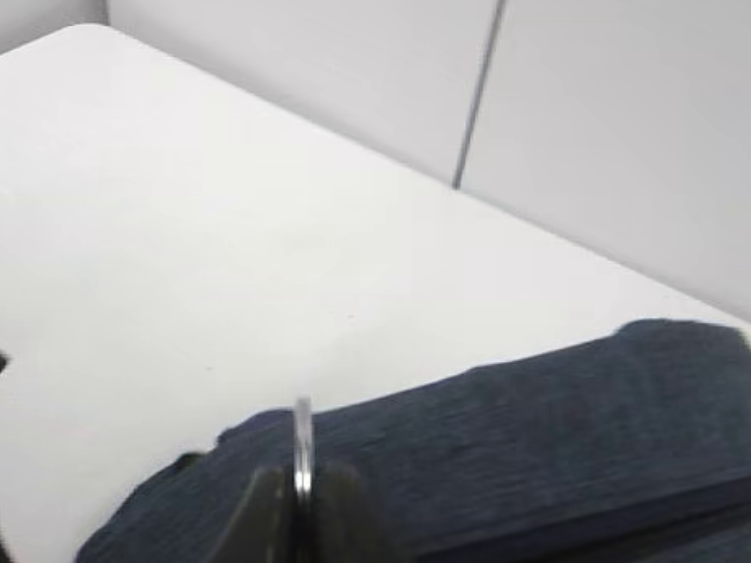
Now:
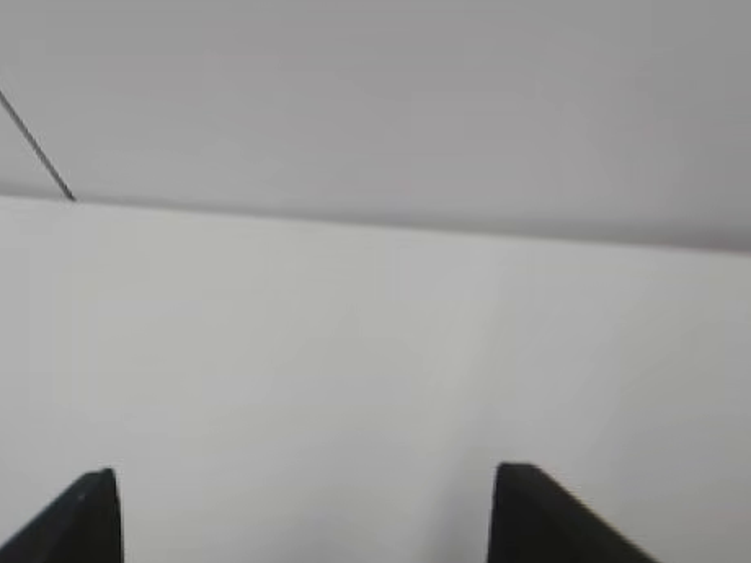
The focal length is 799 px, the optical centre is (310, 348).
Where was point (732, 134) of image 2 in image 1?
out of view
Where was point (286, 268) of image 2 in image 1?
[633, 311]
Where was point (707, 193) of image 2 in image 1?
out of view
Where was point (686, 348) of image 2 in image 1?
out of view
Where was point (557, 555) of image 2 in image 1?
on the gripper
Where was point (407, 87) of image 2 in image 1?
out of view
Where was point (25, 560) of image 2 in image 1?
on the gripper
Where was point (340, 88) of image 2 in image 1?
out of view
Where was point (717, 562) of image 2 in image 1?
out of view
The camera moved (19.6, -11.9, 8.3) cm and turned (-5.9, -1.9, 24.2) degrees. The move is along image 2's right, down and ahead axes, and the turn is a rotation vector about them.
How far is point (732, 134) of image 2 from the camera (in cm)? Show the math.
Same point in image 1: out of view, so can't triangulate
Estimated depth ≈ 33.4 cm
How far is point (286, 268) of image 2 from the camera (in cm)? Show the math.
Same point in image 1: (633, 311)
Lens distortion: small
With the camera's turn undone = (633, 311) rotated by (5.9, 1.9, -24.2) degrees = (607, 89)
Parallax in x = 607 − 286 = 321 px
Pixels from centre = 607 − 310 = 297 px
Depth = (focal length × move right − pixels from centre × move ahead) / parallax = (799 × 19.6 − 297 × 8.3) / 321 = (15660.4 − 2465.1) / 321 = 13195.3 / 321 = 41.1 cm
